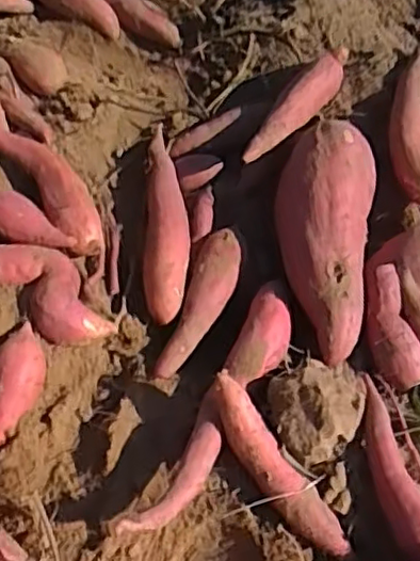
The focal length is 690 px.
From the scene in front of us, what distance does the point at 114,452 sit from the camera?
1.965ft

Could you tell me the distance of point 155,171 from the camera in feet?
2.535

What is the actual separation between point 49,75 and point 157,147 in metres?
0.196

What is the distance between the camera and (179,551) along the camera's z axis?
590 mm

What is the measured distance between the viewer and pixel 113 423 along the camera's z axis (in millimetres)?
628

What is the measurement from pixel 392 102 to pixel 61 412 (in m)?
0.504

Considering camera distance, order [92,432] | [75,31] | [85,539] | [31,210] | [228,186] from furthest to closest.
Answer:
[75,31] > [228,186] > [31,210] > [92,432] > [85,539]

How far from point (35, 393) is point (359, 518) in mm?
311

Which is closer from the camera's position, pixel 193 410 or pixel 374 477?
pixel 374 477

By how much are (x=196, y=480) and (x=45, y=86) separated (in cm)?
55.2

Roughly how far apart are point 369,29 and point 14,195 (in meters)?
0.506

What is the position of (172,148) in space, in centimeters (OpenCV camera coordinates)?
(-4.4, -15.2, 79.7)

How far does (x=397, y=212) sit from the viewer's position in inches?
30.28

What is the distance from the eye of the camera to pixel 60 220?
72.0cm

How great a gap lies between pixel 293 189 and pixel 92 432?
0.316 m

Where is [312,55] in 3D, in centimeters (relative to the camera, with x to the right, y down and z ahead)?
(12.8, -27.9, 85.6)

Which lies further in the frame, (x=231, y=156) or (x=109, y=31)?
(x=109, y=31)

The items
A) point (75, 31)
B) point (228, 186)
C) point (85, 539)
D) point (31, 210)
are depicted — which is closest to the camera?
point (85, 539)

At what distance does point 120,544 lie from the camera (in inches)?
22.12

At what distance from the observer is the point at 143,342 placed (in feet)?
2.251

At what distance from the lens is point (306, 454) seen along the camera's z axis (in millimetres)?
581

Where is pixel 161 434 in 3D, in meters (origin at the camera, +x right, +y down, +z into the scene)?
(-0.044, 0.141, 0.629)

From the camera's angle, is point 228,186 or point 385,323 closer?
point 385,323
